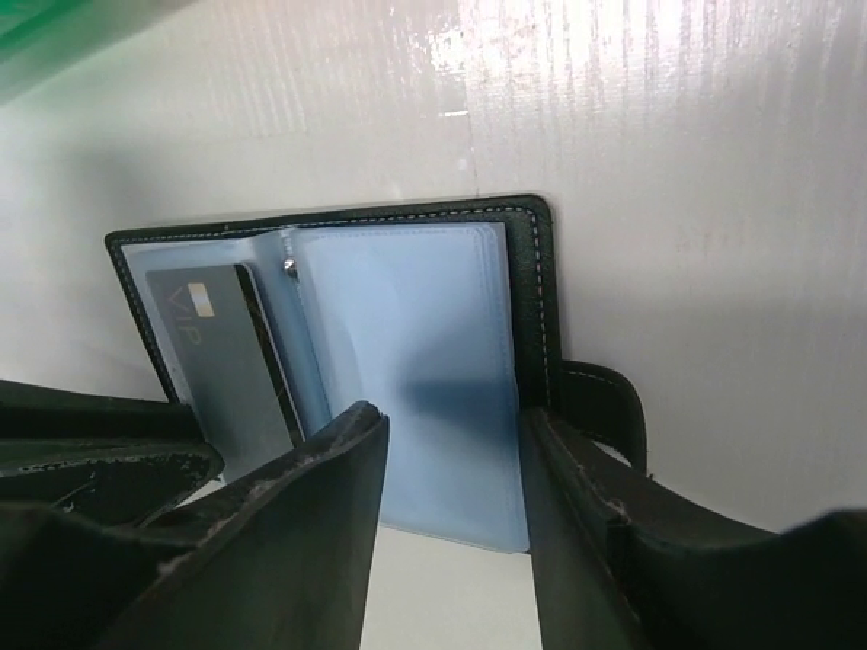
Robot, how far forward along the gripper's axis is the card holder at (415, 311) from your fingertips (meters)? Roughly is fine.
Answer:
Looks like 0.02 meters.
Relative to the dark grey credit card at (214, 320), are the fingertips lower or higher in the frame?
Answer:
The fingertips are lower in the frame.
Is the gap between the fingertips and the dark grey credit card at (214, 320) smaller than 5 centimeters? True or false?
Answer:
false
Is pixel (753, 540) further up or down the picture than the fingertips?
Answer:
Pixel (753, 540) is further down in the picture.
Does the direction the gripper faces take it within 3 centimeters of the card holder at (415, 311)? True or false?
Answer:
true
